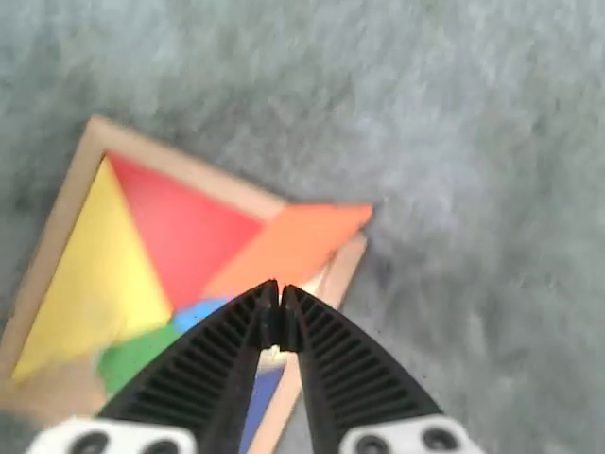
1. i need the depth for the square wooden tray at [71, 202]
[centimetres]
About 18 cm.
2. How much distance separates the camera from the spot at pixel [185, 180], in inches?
It's 7 in away.
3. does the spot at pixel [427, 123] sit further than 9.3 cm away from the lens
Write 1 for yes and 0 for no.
1
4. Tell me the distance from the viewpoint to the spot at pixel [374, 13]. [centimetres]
Somewhere near 18 cm.
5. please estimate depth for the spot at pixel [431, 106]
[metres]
Looks like 0.19 m.
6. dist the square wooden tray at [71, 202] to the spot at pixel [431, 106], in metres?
I get 0.16 m.
